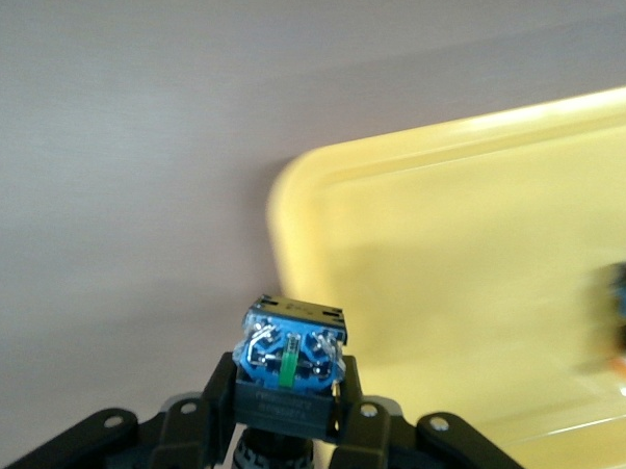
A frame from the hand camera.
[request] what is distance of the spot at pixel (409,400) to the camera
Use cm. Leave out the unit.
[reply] 28.0
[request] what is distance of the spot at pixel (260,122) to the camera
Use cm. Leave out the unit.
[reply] 23.4
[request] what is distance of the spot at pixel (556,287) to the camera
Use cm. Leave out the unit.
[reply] 27.0
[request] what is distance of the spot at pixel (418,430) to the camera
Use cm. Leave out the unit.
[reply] 11.0
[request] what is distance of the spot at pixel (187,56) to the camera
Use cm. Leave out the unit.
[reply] 22.4
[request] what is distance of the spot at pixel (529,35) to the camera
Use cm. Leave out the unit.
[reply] 23.4
